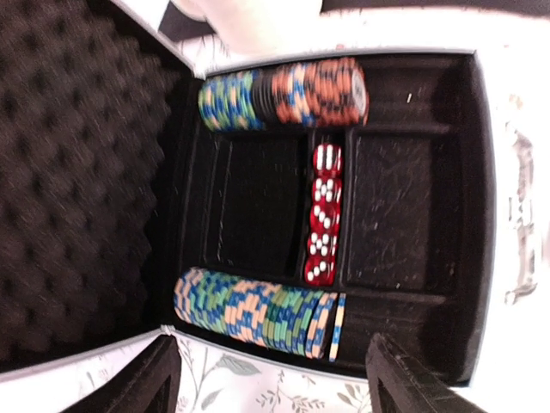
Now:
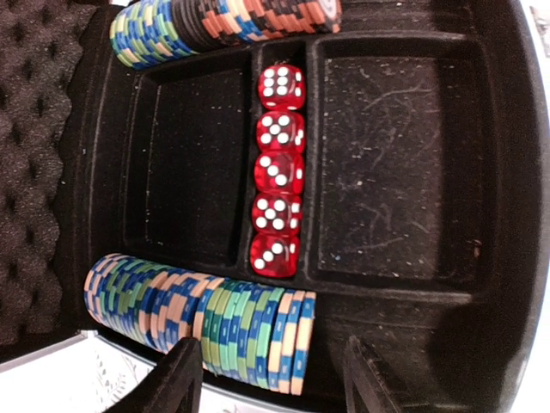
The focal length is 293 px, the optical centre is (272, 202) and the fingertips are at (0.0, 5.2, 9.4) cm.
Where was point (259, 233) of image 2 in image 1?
[310, 257]
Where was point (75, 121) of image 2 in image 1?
[167, 167]
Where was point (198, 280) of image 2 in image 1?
[265, 285]
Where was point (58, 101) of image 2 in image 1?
[153, 150]
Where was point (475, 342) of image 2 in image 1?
[449, 328]
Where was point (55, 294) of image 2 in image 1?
[142, 297]
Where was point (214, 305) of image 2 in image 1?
[275, 300]
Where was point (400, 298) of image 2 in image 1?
[400, 298]
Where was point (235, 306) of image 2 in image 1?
[289, 300]
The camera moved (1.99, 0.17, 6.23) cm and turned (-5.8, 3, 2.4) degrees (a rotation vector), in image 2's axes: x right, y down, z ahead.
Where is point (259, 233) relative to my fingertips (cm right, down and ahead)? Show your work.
Match in image 1: (310, 257)
Lens distortion: small
Without the rotation = (310, 257) rotated by (5.8, -3, -2.4) degrees = (296, 225)
Shift in x = 296 - 259 = 37 px
Pixels from centre = 296 - 272 = 24 px
Depth = (focal length * move right - pixels from centre * move ahead) / shift = (293 * 1.99 - 24 * 6.23) / 37 = (583.07 - 149.52) / 37 = 433.55 / 37 = 11.7 cm
Right of the camera = (x - centre x) * depth / focal length = (259 - 272) * 11.7 / 293 = -0.5 cm
Down from the camera = (y - centre y) * depth / focal length = (233 - 202) * 11.7 / 293 = 1.2 cm
Offset = (right, down, depth) - fingertips = (-0.5, 1.2, 11.7) - (0.0, 5.2, 9.4) = (-0.5, -4.0, 2.3) cm
Between the fingers? no
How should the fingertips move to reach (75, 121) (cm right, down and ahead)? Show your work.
Match in image 1: (167, 167)
Lens distortion: too large to triangulate
Depth ≈ 12.8 cm
Right of the camera ≈ -10.5 cm
Down from the camera ≈ -4.3 cm
Offset = (right, down, depth) - fingertips = (-10.5, -4.3, 12.8) - (0.0, 5.2, 9.4) = (-10.5, -9.5, 3.4) cm
Between the fingers? no
